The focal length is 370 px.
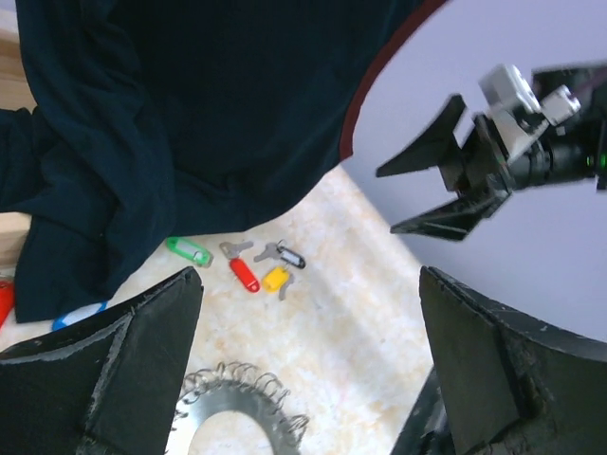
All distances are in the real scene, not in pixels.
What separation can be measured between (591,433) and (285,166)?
32.1cm

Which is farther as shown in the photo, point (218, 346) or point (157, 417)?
point (218, 346)

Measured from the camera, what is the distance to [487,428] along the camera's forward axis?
3.57 inches

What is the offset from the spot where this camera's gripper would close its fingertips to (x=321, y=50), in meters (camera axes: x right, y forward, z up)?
(0.010, 0.148, 0.162)

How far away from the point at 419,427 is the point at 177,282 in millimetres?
488

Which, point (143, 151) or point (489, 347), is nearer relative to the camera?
point (489, 347)

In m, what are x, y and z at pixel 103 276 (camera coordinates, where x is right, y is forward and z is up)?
(-0.162, 0.292, -0.038)

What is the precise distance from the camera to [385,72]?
2.666ft

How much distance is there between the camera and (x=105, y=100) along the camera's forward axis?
30.8 cm

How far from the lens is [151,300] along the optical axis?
10.6cm

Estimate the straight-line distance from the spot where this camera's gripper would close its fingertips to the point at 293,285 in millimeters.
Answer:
342

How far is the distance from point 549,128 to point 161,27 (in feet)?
1.232

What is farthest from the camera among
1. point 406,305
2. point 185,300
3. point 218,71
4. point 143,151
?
point 406,305

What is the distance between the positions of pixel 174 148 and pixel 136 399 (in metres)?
0.310

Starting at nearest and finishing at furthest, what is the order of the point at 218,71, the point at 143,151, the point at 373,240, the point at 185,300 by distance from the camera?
the point at 185,300
the point at 143,151
the point at 218,71
the point at 373,240

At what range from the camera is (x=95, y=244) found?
0.291m

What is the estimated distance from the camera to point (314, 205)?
0.648m

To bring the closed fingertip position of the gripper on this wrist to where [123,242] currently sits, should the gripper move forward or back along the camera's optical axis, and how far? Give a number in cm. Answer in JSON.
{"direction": "forward", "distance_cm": 14.1}

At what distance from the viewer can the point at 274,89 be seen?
0.321m

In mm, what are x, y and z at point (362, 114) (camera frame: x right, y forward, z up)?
(126, 857, 264)

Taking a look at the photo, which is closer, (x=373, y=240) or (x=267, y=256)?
(x=267, y=256)

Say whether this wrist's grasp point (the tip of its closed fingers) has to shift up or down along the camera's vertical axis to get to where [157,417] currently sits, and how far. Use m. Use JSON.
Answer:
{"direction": "down", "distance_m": 0.036}

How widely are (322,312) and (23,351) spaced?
0.438 metres

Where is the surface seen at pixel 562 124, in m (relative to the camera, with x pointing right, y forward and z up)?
(0.243, 0.350, 0.099)

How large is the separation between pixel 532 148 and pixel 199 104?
0.323 metres

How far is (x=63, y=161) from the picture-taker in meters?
0.297

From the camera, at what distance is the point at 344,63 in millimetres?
300
